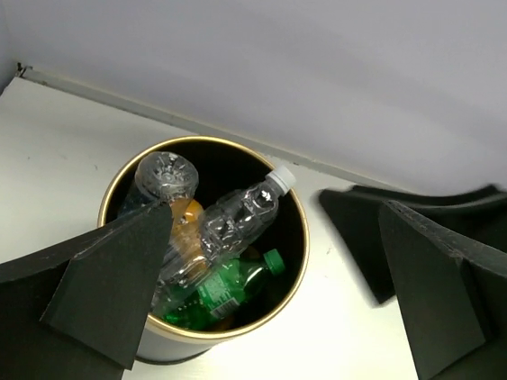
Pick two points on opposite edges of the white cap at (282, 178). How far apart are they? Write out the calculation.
True size ≈ 2.7 cm
Edge pixels: (274, 170), (290, 187)
Size in the image = √((290 - 274)² + (187 - 170)²) = 23 px
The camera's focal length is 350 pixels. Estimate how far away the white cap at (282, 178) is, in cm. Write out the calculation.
Depth = focal length · true size / size in the image = 350 · 2.7 / 23 = 41.1 cm
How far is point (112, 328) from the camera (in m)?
0.10
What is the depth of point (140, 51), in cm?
61.9
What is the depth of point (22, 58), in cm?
64.4
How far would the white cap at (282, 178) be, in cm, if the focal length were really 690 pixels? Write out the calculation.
Depth = focal length · true size / size in the image = 690 · 2.7 / 23 = 81.0 cm
